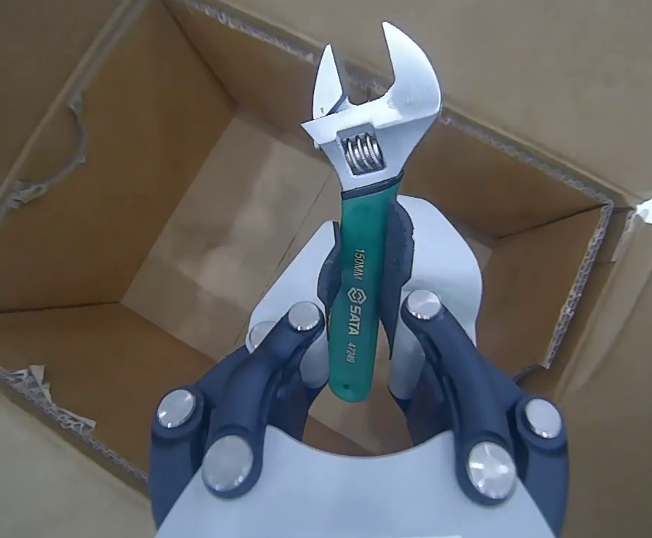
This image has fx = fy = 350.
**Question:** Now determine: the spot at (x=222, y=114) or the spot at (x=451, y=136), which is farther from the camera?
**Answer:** the spot at (x=222, y=114)

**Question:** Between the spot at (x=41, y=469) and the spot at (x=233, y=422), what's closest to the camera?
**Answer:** the spot at (x=233, y=422)

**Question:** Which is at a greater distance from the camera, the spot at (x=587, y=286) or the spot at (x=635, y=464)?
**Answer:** the spot at (x=587, y=286)

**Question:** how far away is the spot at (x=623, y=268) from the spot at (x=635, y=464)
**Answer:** 8.2cm

